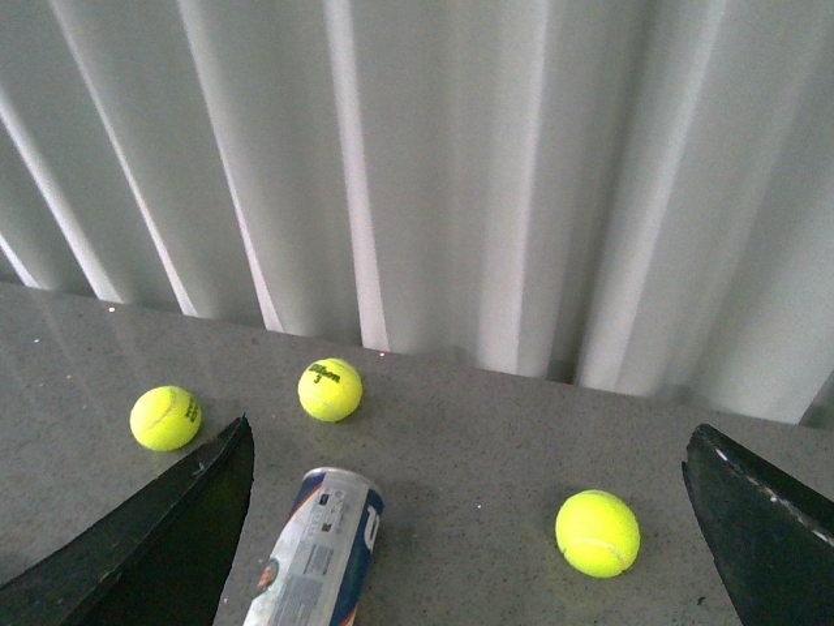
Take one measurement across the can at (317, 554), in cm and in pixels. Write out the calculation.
Actual span ≈ 7.2 cm
Endpoints: (278, 542), (367, 571)
Span in pixels = √((367 − 278)² + (571 − 542)²) = 94 px
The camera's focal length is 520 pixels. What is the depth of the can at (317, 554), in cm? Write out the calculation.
Depth = focal length × actual span ÷ span in pixels = 520 × 7.2 ÷ 94 = 39.8 cm
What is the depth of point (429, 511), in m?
0.488
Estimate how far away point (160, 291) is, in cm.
76.8
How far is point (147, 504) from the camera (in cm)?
7.5
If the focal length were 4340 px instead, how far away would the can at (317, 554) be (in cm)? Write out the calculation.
Depth = focal length × actual span ÷ span in pixels = 4340 × 7.2 ÷ 94 = 332.4 cm
